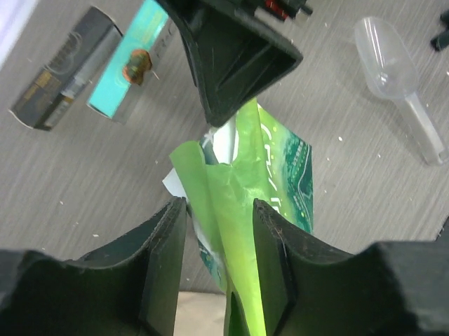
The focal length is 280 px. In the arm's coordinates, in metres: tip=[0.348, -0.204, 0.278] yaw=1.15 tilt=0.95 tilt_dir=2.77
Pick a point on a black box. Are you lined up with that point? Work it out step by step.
Black box: at (92, 41)
Going straight down, the gripper lands at: (231, 194)
Offset right in the image: about -0.188 m
Offset up in the image: about 0.208 m
Image right, in the arm's axes = (cos(yaw), sin(yaw)) = (cos(1.15), sin(1.15)) = (0.408, 0.913)
Image up, in the arm's axes = (-sin(yaw), cos(yaw)) = (-0.913, 0.408)
Move = offset right * image right + offset up * image up = -0.188 * (0.408, 0.913) + 0.208 * (-0.913, 0.408) = (-0.267, -0.087) m
Goal = tip + move = (0.348, -0.204) + (-0.267, -0.087) = (0.081, -0.291) m
Distance to move = sqrt((-0.267)^2 + (-0.087)^2) = 0.281 m
Lined up (within 0.02 m)? 0.281 >= 0.02, so no
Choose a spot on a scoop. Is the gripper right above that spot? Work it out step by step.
Scoop: at (390, 71)
Going straight down, the gripper lands at: (231, 194)
Offset right in the image: about 0.225 m
Offset up in the image: about 0.175 m
Image right, in the arm's axes = (cos(yaw), sin(yaw)) = (cos(1.15), sin(1.15)) = (0.408, 0.913)
Image up, in the arm's axes = (-sin(yaw), cos(yaw)) = (-0.913, 0.408)
Move = offset right * image right + offset up * image up = 0.225 * (0.408, 0.913) + 0.175 * (-0.913, 0.408) = (-0.068, 0.277) m
Goal = tip + move = (0.348, -0.204) + (-0.068, 0.277) = (0.280, 0.073) m
Distance to move = sqrt((-0.068)^2 + 0.277^2) = 0.285 m
Lined up (within 0.02 m)? 0.285 >= 0.02, so no
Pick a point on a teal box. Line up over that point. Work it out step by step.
Teal box: at (151, 29)
Going straight down, the gripper lands at: (231, 194)
Offset right in the image: about -0.107 m
Offset up in the image: about 0.223 m
Image right, in the arm's axes = (cos(yaw), sin(yaw)) = (cos(1.15), sin(1.15)) = (0.408, 0.913)
Image up, in the arm's axes = (-sin(yaw), cos(yaw)) = (-0.913, 0.408)
Move = offset right * image right + offset up * image up = -0.107 * (0.408, 0.913) + 0.223 * (-0.913, 0.408) = (-0.247, -0.007) m
Goal = tip + move = (0.348, -0.204) + (-0.247, -0.007) = (0.101, -0.211) m
Distance to move = sqrt((-0.247)^2 + (-0.007)^2) = 0.247 m
Lined up before the move (within 0.02 m)? 0.247 >= 0.02, so no
